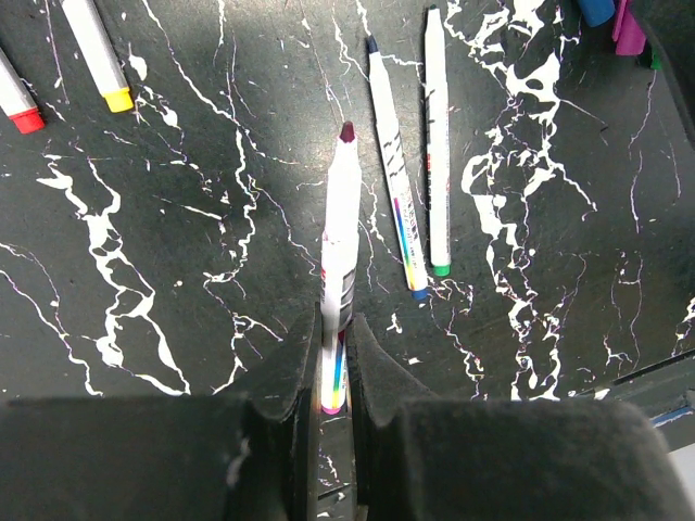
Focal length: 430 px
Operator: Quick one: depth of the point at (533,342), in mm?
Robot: 287 millimetres.
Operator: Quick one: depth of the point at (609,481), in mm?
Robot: 30 millimetres.
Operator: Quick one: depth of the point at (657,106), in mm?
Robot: 221 millimetres.
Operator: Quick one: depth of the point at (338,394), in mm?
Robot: 132 millimetres.
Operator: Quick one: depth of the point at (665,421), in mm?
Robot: 362 millimetres.
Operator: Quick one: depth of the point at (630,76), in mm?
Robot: 210 millimetres.
